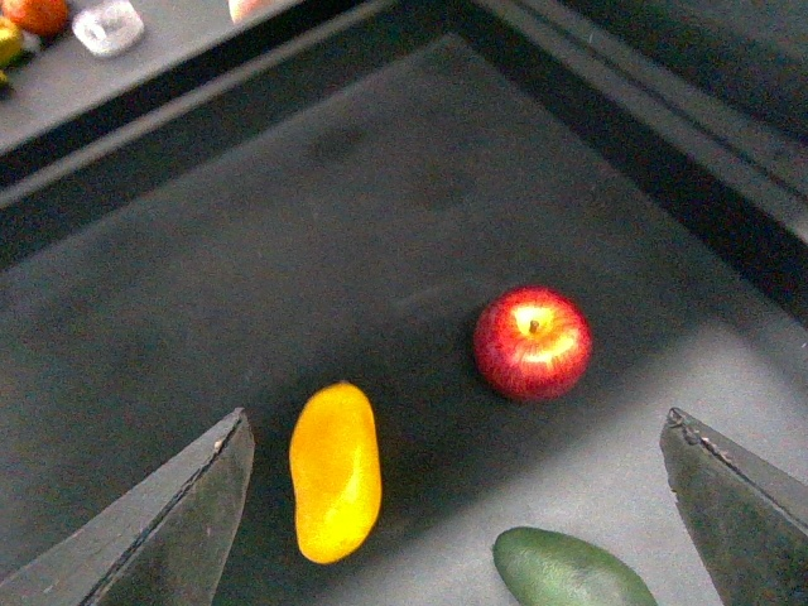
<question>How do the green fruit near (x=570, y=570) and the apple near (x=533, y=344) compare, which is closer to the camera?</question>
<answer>the green fruit</answer>
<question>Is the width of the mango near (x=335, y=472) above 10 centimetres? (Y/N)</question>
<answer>N</answer>
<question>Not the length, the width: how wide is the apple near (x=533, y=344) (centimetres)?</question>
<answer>7.9 centimetres</answer>
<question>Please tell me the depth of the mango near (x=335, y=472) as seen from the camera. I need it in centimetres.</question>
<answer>33.2 centimetres</answer>
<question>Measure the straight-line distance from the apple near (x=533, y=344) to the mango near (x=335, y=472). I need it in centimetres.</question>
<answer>15.6 centimetres</answer>
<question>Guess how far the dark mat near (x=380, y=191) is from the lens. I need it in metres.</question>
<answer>0.504 metres</answer>
